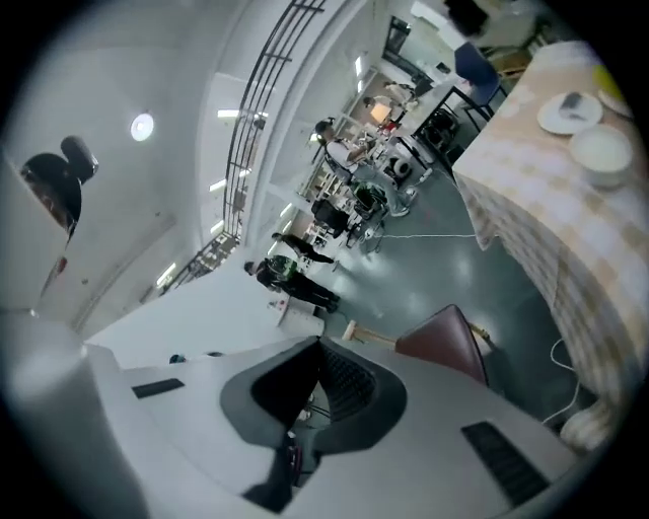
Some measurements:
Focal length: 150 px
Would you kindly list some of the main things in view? People, chairs, tables, tablecloth, bowl, plates, railing, ceiling lights, cable
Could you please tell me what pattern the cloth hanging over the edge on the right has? Checked (gingham-like)
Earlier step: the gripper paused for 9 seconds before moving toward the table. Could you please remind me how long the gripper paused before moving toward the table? 9 seconds
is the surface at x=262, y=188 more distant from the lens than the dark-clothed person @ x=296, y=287 Yes.
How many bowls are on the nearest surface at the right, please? One
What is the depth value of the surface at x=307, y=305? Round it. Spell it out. Ten feet.
